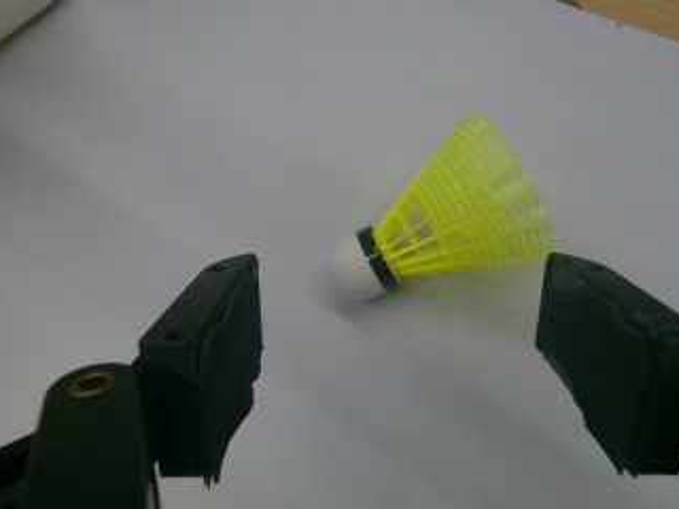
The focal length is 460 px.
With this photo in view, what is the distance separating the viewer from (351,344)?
0.618 feet

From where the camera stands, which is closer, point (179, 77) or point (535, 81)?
point (535, 81)

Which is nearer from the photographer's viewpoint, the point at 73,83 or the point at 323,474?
the point at 323,474

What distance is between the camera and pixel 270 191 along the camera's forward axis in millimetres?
225

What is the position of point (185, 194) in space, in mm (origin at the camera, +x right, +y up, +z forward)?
(-75, 30, 229)

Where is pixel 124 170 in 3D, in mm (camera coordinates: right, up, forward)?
(-109, 43, 239)

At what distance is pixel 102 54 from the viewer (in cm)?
27.8

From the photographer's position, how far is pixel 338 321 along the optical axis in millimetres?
193

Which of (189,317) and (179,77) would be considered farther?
(179,77)

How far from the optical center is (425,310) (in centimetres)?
19.2

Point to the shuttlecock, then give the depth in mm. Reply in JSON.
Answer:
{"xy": [453, 227], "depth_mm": 165}

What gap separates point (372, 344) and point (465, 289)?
46mm

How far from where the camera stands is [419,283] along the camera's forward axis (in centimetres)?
19.7

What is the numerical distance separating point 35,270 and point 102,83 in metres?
0.116

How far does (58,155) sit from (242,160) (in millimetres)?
100

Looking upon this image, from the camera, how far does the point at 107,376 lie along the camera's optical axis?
68 mm

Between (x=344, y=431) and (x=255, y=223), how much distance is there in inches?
3.97

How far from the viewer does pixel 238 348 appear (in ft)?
0.274
